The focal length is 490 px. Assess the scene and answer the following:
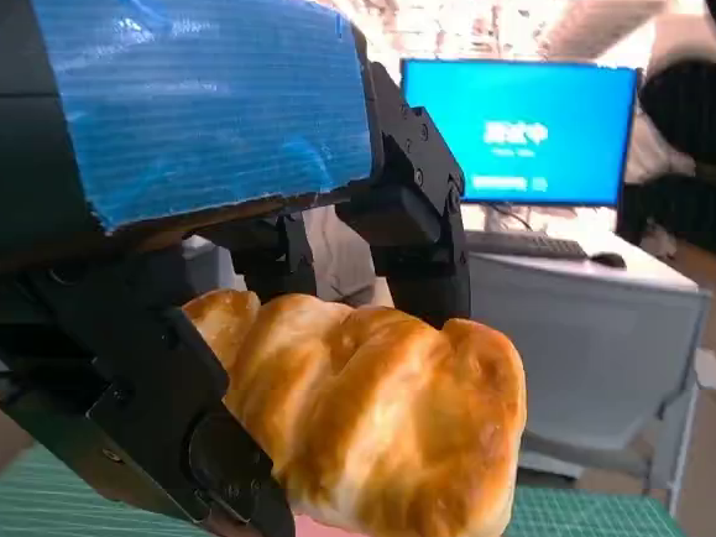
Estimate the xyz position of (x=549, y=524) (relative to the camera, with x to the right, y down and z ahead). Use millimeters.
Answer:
(166, 222, 411)

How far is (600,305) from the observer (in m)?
0.911

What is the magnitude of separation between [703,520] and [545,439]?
2.798ft

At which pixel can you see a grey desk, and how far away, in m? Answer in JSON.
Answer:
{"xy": [568, 319], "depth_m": 0.931}

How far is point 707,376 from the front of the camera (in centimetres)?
97.0

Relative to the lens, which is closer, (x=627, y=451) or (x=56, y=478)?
(x=56, y=478)

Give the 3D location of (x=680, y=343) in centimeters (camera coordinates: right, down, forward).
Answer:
(61.6, 14.3, 90.3)

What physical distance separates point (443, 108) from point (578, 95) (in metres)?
0.304

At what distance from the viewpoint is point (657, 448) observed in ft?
3.299

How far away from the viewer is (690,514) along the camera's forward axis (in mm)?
1445

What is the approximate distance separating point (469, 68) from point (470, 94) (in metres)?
0.053

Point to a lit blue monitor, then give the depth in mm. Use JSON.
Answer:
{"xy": [519, 131], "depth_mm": 1075}

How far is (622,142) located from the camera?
3.576 ft

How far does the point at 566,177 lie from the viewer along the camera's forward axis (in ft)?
3.643

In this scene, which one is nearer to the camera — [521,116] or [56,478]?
[56,478]

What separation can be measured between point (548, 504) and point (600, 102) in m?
0.934

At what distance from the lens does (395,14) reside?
3.766m

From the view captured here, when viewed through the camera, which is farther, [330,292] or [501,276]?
[330,292]

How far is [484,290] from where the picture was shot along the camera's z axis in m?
0.944
